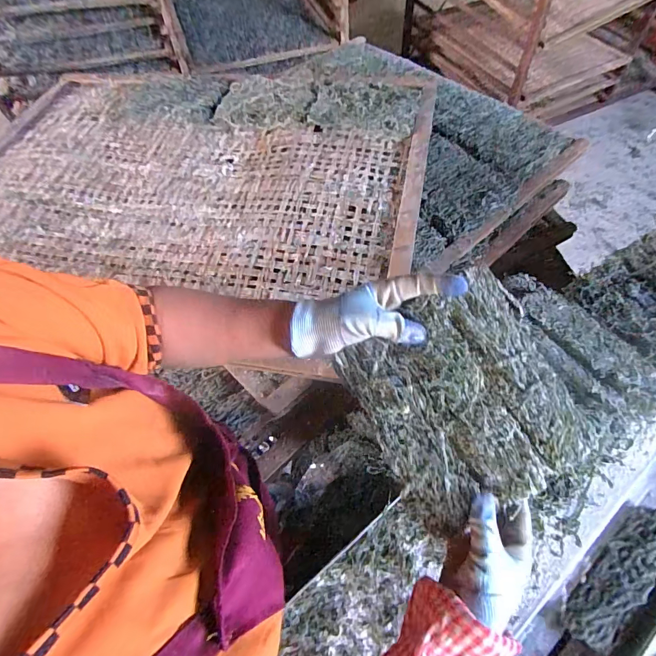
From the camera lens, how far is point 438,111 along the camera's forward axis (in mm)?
991

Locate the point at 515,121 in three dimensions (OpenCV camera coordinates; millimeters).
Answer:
(468, -499, 977)

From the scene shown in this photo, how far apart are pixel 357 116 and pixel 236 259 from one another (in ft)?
1.407

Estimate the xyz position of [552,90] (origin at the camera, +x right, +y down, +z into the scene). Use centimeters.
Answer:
(127.9, -131.6, 223.2)

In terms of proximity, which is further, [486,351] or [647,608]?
[647,608]

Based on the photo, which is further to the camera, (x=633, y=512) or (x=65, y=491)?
(x=633, y=512)

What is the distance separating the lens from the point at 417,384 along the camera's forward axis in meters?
0.365

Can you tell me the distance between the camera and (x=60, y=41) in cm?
215.5

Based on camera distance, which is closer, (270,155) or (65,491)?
(65,491)

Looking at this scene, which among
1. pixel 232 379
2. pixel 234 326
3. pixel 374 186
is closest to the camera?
pixel 234 326

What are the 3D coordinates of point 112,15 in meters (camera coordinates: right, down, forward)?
(-0.993, -1.447, 2.117)

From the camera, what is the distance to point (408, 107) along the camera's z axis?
0.879 meters

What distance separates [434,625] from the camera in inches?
11.18

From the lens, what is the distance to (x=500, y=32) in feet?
7.367

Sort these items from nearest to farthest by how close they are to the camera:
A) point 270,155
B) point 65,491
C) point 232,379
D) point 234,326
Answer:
point 65,491 < point 234,326 < point 232,379 < point 270,155

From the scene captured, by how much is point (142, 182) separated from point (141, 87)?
0.361m

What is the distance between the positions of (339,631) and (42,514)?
1.300 ft

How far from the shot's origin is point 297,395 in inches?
24.50

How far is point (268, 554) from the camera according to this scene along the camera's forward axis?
30.0 centimetres

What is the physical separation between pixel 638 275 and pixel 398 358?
590mm

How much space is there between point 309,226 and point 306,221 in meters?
0.011

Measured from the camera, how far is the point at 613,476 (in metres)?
0.513

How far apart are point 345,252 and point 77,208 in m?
0.553
